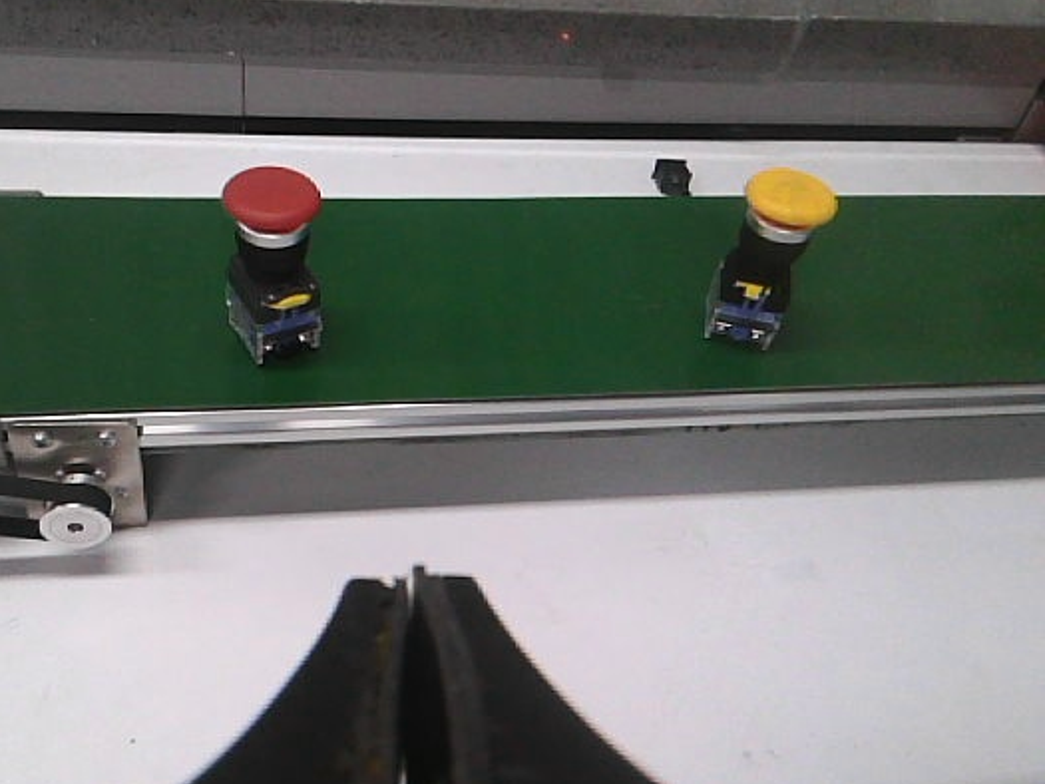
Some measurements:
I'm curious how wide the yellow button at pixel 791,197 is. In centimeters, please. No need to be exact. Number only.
4

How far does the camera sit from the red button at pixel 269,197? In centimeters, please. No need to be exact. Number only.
38

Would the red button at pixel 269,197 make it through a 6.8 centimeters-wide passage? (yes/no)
yes

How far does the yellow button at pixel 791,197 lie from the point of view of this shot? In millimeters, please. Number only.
405

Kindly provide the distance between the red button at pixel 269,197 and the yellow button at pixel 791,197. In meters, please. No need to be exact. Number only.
0.21

